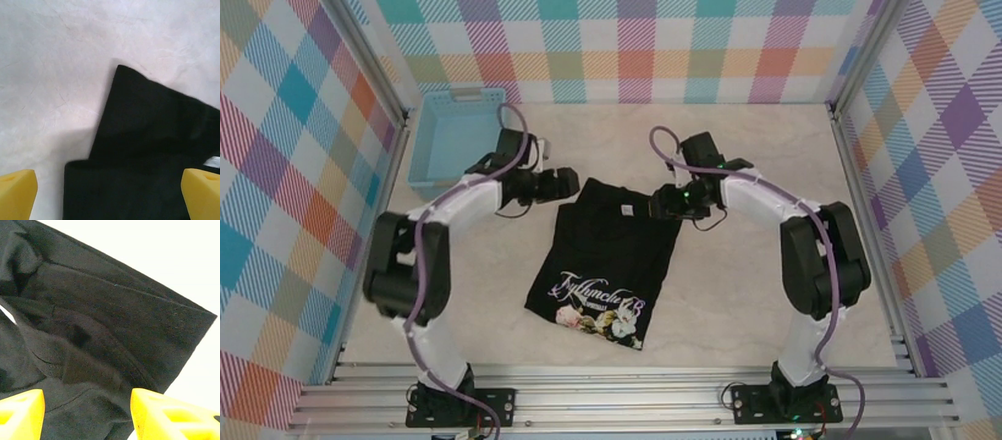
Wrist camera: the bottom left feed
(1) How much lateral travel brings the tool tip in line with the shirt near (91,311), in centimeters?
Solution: right: 0.4 cm
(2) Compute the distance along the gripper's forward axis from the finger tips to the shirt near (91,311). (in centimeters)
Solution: 7.3 cm
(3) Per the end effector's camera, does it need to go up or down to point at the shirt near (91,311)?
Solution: up
